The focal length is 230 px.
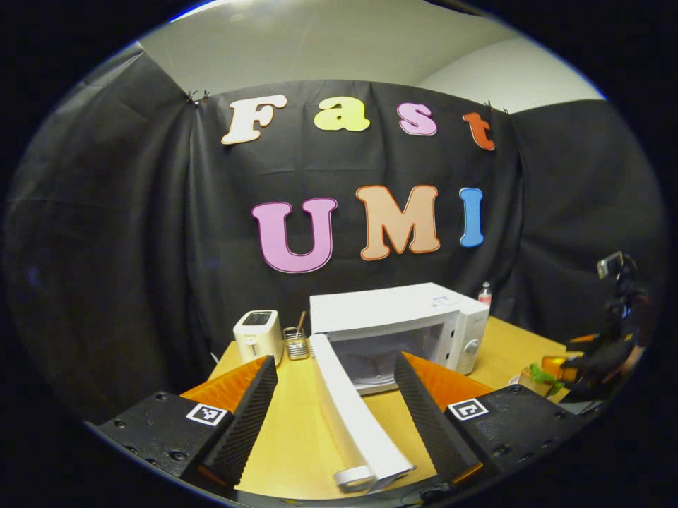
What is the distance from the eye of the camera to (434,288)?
1.895ft

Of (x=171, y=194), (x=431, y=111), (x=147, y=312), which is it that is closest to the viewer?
(x=147, y=312)

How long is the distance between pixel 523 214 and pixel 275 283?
1162 millimetres

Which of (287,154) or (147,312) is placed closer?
(147,312)

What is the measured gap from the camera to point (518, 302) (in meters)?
0.781

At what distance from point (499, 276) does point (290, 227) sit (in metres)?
0.918

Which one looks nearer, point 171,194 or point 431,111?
point 171,194

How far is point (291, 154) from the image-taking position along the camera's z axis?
744mm

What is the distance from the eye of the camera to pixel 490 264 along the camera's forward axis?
0.806m

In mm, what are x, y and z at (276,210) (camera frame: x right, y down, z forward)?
(-218, -174, 756)

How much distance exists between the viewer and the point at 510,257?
0.820 meters

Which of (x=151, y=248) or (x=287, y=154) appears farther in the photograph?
(x=287, y=154)

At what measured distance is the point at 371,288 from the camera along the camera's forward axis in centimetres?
81.7

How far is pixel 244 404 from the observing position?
7.6 cm

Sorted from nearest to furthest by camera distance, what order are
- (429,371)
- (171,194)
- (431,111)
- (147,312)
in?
(429,371) → (147,312) → (171,194) → (431,111)

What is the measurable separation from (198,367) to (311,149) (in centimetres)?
104.9

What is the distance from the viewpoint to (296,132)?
0.740 meters

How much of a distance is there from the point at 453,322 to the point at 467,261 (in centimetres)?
54.3

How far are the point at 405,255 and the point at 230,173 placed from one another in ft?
2.433

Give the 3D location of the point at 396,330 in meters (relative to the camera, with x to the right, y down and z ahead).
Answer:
(0.108, 0.162, 0.390)

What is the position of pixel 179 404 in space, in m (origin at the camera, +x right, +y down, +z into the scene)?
(-0.068, 0.073, 0.056)

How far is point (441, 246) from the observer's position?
844 millimetres

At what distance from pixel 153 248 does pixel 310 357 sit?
0.653 metres
